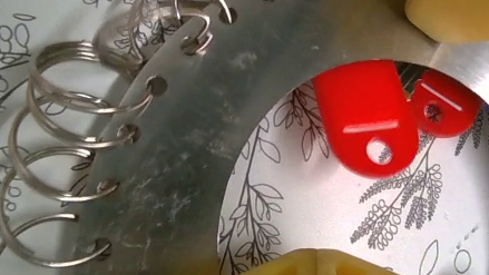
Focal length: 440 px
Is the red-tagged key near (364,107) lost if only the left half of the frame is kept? yes
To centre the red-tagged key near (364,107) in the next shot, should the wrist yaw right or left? right
